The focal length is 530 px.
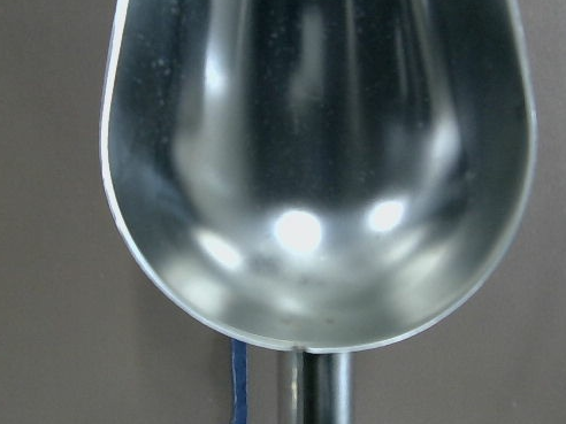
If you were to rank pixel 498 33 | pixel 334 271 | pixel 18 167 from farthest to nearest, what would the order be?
1. pixel 18 167
2. pixel 498 33
3. pixel 334 271

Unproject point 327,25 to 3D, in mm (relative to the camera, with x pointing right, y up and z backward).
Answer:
(12, 51, -146)

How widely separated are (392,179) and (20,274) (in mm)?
162

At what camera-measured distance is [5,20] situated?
0.206 metres

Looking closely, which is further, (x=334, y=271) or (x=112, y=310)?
(x=112, y=310)

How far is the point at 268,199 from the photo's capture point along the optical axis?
0.140 m

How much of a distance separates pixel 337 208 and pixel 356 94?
0.032m

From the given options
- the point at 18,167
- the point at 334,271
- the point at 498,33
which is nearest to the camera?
the point at 334,271

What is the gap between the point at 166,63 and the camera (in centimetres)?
13.7

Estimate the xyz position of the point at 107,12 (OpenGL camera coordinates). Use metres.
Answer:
(-0.069, 0.079, -0.208)

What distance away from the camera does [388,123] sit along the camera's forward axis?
0.145 meters

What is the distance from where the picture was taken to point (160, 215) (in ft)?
0.433

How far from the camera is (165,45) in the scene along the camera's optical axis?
13.7 cm

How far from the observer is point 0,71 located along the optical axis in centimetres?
20.8

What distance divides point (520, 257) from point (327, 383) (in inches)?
5.72

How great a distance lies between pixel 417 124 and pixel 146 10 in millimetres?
77

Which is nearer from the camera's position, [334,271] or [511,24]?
[334,271]

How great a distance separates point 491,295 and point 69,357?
0.183m

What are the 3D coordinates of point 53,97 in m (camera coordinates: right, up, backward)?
(-0.092, 0.046, -0.211)

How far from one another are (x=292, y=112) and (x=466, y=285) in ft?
0.216

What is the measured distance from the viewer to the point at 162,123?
0.136 m

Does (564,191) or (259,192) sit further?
(564,191)

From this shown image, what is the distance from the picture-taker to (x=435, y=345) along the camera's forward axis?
9.15 inches
